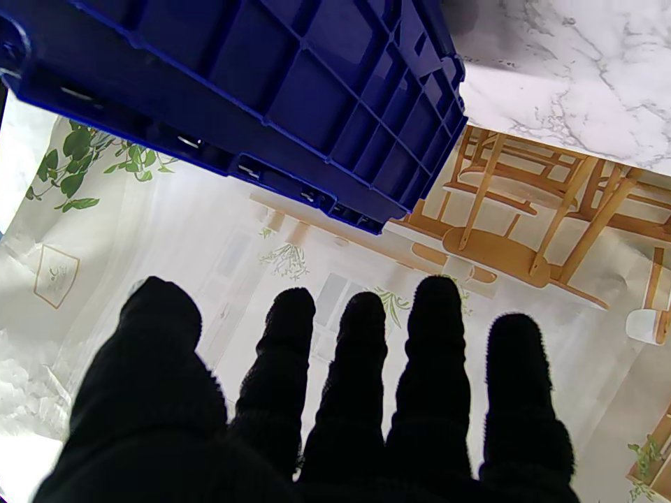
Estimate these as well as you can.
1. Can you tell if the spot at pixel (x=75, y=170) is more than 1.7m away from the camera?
no
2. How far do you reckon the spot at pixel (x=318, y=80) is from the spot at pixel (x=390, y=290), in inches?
about 21.1in
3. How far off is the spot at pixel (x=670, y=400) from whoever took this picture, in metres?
about 0.545m
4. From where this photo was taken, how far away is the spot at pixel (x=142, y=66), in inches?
about 4.2in
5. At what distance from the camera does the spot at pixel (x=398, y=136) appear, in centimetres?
about 21.2cm
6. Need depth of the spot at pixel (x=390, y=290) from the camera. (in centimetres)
about 66.2cm
